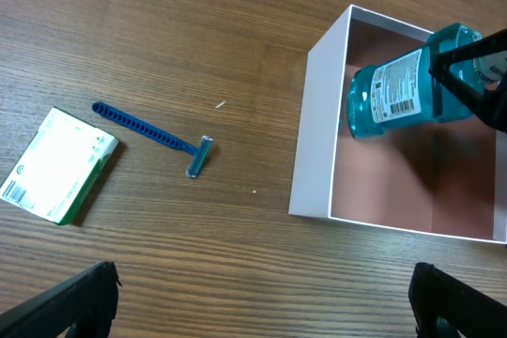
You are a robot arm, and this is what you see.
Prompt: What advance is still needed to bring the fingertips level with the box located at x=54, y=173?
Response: 15.4 centimetres.

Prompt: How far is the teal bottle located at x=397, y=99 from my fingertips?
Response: 23.7 centimetres.

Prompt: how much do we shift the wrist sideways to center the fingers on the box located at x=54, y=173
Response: 17.5 centimetres to the left.

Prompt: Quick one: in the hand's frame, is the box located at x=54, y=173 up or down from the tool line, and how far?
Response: 4.2 centimetres down.

